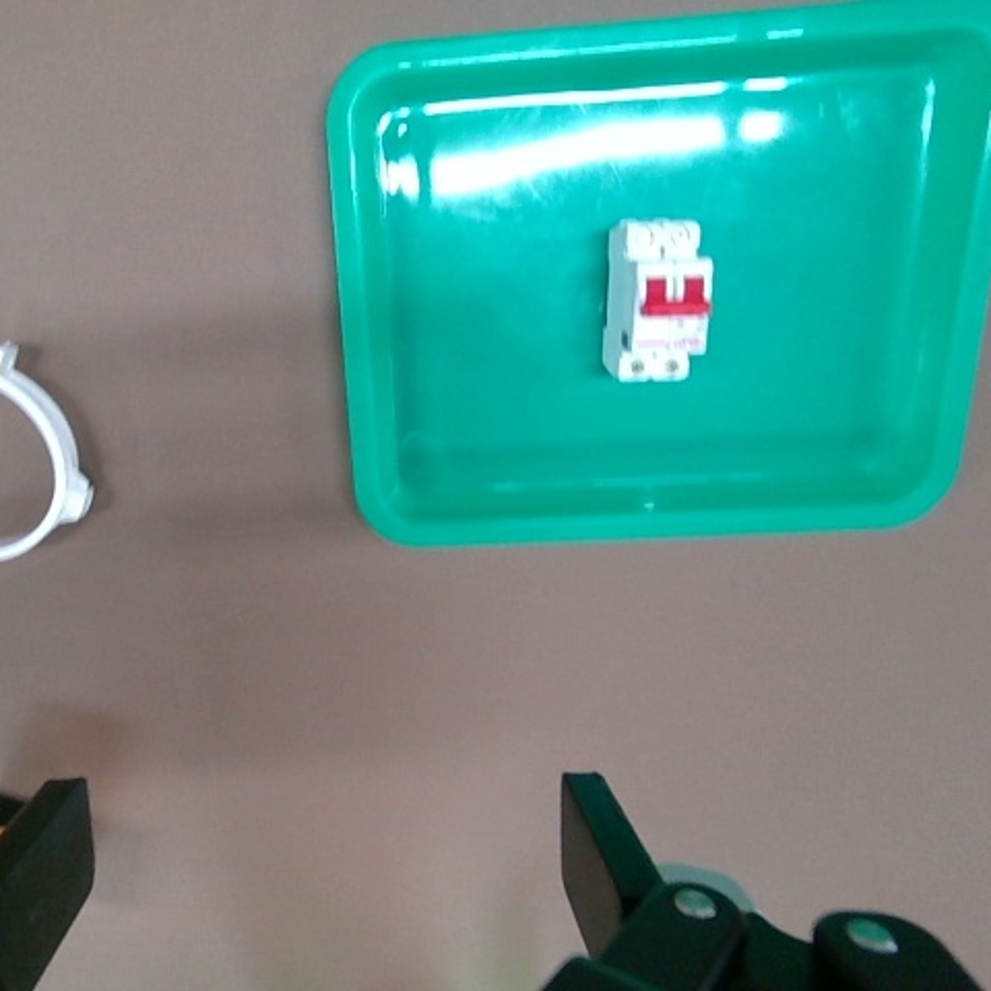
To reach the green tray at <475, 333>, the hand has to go right.
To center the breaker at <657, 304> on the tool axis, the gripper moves 0.14 meters right and 0.13 meters up.
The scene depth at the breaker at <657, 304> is 0.38 meters.
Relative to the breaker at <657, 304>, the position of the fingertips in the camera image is lower.
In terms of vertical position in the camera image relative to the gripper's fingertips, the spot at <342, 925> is further down.
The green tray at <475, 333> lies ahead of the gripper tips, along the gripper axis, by 0.30 meters.
